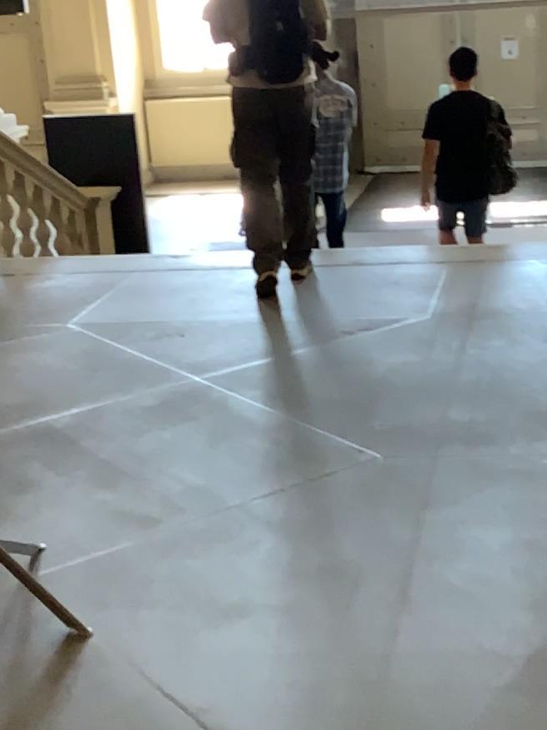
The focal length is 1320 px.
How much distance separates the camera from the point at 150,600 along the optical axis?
329 centimetres

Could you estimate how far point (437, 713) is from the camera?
268cm

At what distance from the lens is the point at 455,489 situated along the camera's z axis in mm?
3772

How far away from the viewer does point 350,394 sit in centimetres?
464

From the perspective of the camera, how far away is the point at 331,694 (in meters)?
2.79

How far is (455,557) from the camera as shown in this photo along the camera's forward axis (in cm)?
335

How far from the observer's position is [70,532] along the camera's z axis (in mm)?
3715
